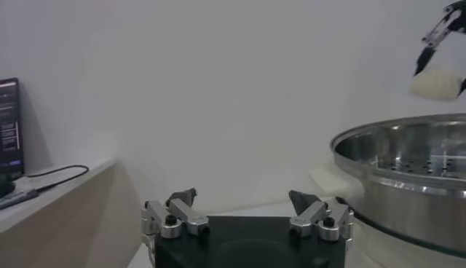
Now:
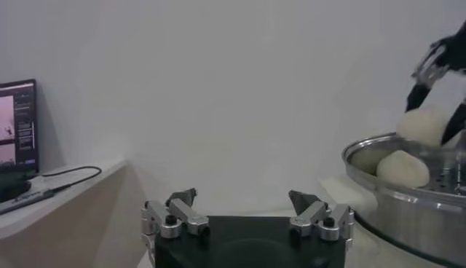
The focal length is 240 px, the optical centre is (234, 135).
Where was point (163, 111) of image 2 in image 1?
[151, 107]
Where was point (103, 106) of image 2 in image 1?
[89, 104]
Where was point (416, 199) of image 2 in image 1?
[402, 184]
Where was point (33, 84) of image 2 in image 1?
[16, 83]
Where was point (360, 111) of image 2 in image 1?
[349, 102]
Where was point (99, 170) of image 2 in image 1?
[86, 169]
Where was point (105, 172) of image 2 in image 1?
[94, 171]
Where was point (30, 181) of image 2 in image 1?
[14, 182]
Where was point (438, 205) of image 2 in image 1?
[424, 188]
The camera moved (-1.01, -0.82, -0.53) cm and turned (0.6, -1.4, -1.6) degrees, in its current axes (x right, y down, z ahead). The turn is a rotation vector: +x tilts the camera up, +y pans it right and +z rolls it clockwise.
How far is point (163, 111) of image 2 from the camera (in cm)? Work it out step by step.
In image 1: (151, 107)
Lens distortion: small
Without the rotation = (151, 107) rotated by (-0.6, 1.4, 1.6) degrees = (158, 108)
Shift in x = 158 - 163 = -5 px, too small to triangulate
Depth by eye ≈ 65.2 cm
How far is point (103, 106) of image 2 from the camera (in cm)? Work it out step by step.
In image 1: (89, 104)
Lens distortion: small
Without the rotation = (89, 104) rotated by (-0.6, 1.4, 1.6) degrees = (98, 103)
Shift in x = 98 - 103 = -5 px, too small to triangulate
Depth by eye ≈ 66.8 cm
